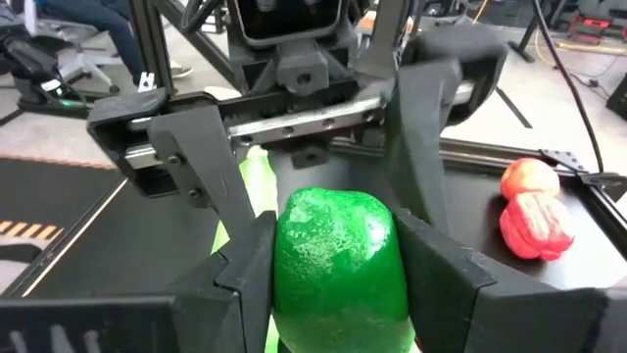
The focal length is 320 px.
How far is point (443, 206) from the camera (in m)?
0.107
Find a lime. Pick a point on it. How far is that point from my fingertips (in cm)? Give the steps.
Where the fingertips would meet: pixel (342, 228), depth ≈ 10.9 cm
Lime: pixel (338, 270), depth ≈ 8.3 cm
Forward = object depth − fingertip depth = 8.3 − 10.9 = -2.6 cm
Right of the fingertips ≈ -0.3 cm
Down from the fingertips ≈ 0.7 cm
Total distance = √(forward² + right² + down²) = √((-2.6)² + (-0.3)² + 0.7²) = 2.7 cm
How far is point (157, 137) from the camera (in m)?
0.119
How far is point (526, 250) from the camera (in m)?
0.386
